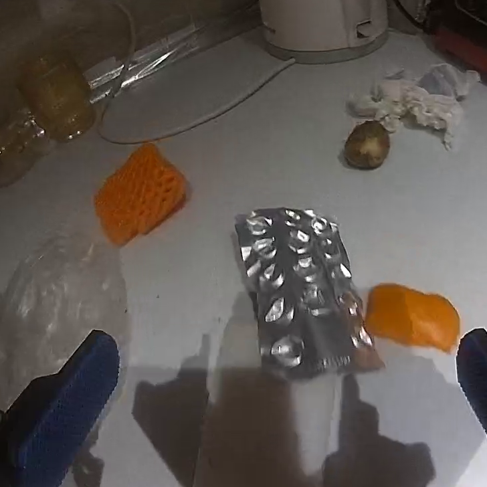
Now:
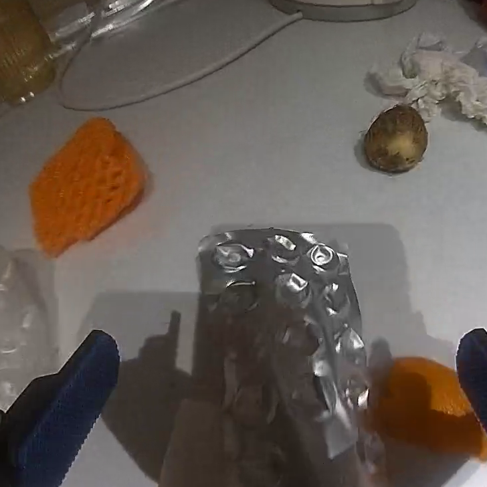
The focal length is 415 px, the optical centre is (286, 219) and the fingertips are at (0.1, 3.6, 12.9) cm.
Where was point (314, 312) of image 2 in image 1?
[316, 255]
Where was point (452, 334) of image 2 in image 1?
[419, 277]
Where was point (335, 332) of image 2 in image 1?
[331, 267]
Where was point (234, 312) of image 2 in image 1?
[260, 258]
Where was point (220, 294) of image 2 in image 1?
[250, 248]
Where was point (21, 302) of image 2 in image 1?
[102, 272]
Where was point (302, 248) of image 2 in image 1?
[305, 219]
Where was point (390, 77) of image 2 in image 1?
[362, 102]
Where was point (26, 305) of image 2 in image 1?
[105, 274]
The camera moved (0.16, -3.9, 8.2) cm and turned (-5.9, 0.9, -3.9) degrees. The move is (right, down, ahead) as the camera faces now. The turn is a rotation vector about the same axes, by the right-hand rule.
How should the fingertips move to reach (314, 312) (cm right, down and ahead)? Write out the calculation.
In image 1: (316, 255)
Lens distortion: small
With the camera's turn undone = (316, 255) rotated by (5.9, -0.9, 3.9) degrees = (308, 214)
Shift in y = 214 − 312 = -98 px
Pixels from centre = 214 − 219 = -5 px
Depth = (focal length × move down − pixels from centre × move ahead) ÷ shift = (415 × (-3.9) − (-5) × 8.2) ÷ (-98) = (-1618.5 − (-41)) ÷ (-98) = -1577.5 ÷ (-98) = 16.1 cm
Right of the camera = (x − centre x) × depth ÷ focal length = (314 − 286) × 16.1 ÷ 415 = 1.1 cm
Down from the camera = (y − centre y) × depth ÷ focal length = (312 − 219) × 16.1 ÷ 415 = 3.6 cm
Offset = (right, down, depth) − fingertips = (1.1, 3.6, 16.1) − (0.1, 3.6, 12.9) = (1.0, 0.0, 3.2) cm
If I closed now, would that point be between the fingertips? no
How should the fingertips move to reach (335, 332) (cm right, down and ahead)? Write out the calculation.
In image 1: (331, 267)
Lens distortion: small
With the camera's turn undone = (331, 267) rotated by (5.9, -0.9, 3.9) degrees = (322, 227)
Shift in y = 227 − 332 = -105 px
Pixels from centre = 227 − 219 = 8 px
Depth = (focal length × move down − pixels from centre × move ahead) ÷ shift = (415 × (-3.9) − 8 × 8.2) ÷ (-105) = (-1618.5 − 65.6) ÷ (-105) = -1684.1 ÷ (-105) = 16.0 cm
Right of the camera ≈ 2.0 cm
Down from the camera ≈ 4.5 cm
Offset = (right, down, depth) − fingertips = (2.0, 4.5, 16.0) − (0.1, 3.6, 12.9) = (1.9, 0.9, 3.1) cm
If I closed now, would that point be between the fingertips? no
